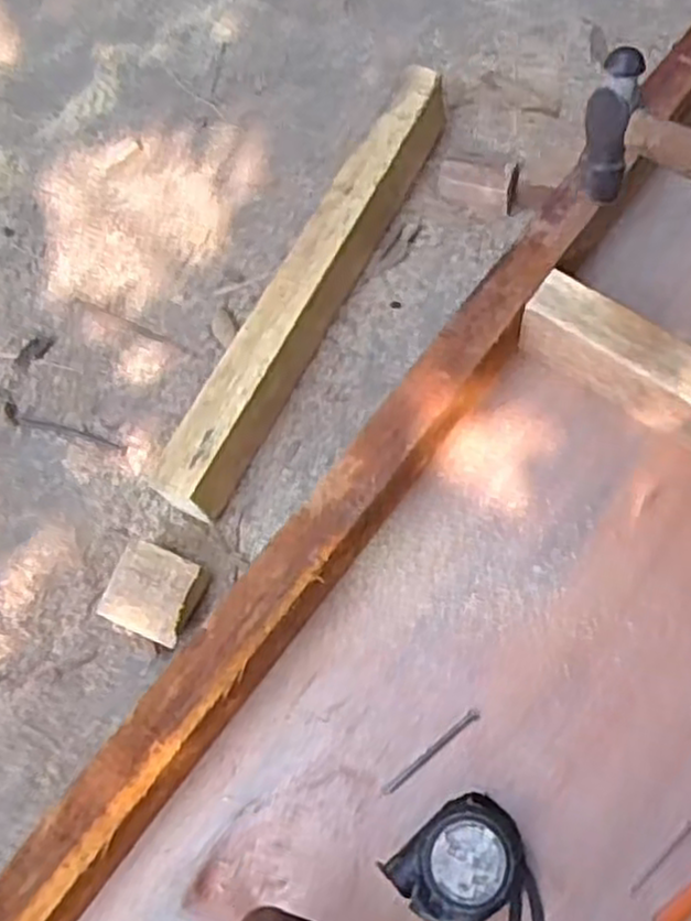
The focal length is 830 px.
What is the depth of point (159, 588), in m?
0.572
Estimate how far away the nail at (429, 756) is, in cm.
50.8
